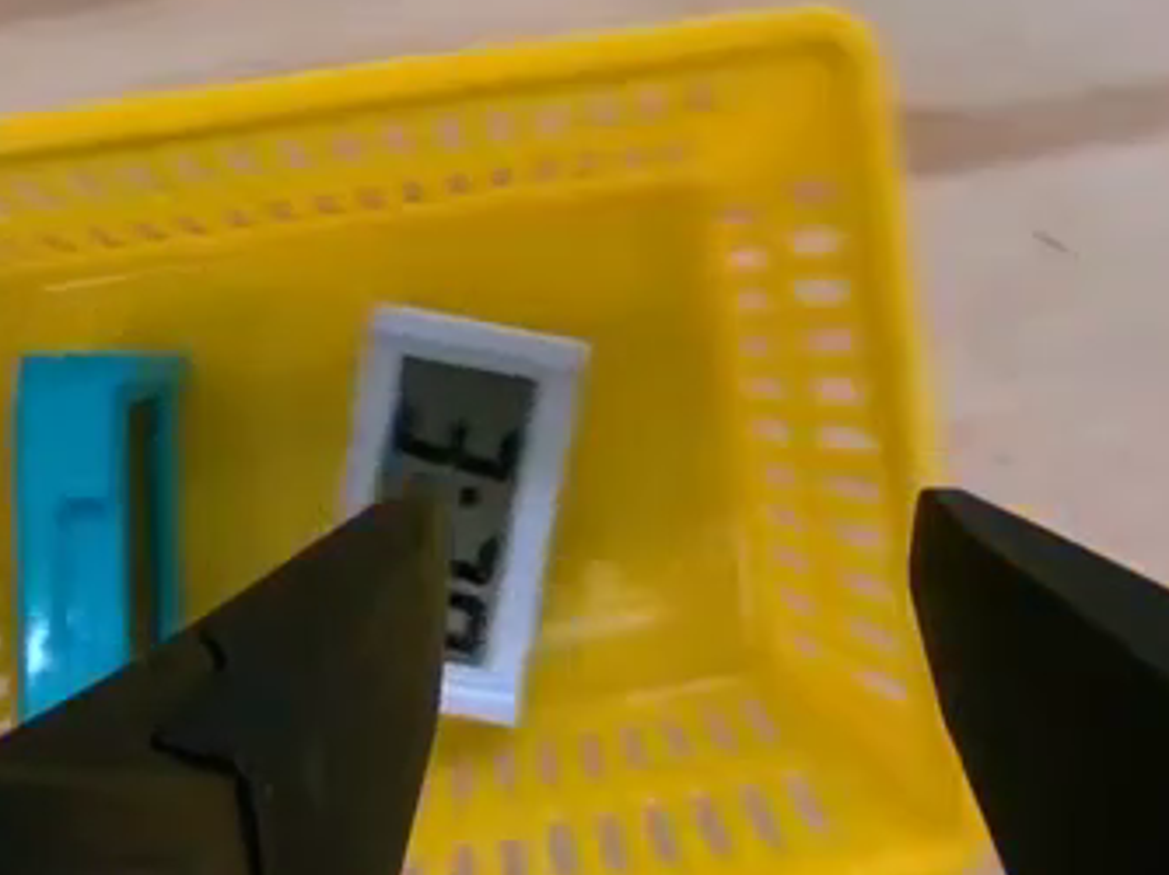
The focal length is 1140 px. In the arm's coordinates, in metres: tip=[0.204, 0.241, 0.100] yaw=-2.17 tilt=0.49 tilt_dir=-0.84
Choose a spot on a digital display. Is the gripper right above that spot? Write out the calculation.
Digital display: at (467, 404)
Spot straight below the gripper: (579, 534)
Gap right in the image: about -0.020 m
Gap up in the image: about 0.020 m
Image right, in the arm's axes = (cos(yaw), sin(yaw)) = (cos(-2.17), sin(-2.17)) = (-0.564, -0.826)
Image up, in the arm's axes = (-sin(yaw), cos(yaw)) = (0.826, -0.564)
Move = gap right * image right + gap up * image up = -0.020 * (-0.564, -0.826) + 0.020 * (0.826, -0.564) = (0.028, 0.005) m
New position = tip + move = (0.204, 0.241) + (0.028, 0.005) = (0.232, 0.246) m
Distance to move = sqrt(0.028^2 + 0.005^2) = 0.028 m
Lined up (within 0.02 m)? 0.028 >= 0.02, so no
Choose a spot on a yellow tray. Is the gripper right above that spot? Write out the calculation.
Yellow tray: at (614, 190)
Spot straight below the gripper: (579, 534)
Gap right in the image: about 0.005 m
Gap up in the image: about 0.058 m
Image right, in the arm's axes = (cos(yaw), sin(yaw)) = (cos(-2.17), sin(-2.17)) = (-0.564, -0.826)
Image up, in the arm's axes = (-sin(yaw), cos(yaw)) = (0.826, -0.564)
Move = gap right * image right + gap up * image up = 0.005 * (-0.564, -0.826) + 0.058 * (0.826, -0.564) = (0.045, -0.037) m
New position = tip + move = (0.204, 0.241) + (0.045, -0.037) = (0.249, 0.204) m
Distance to move = sqrt(0.045^2 + (-0.037)^2) = 0.058 m
Lined up (within 0.02 m)? 0.058 >= 0.02, so no
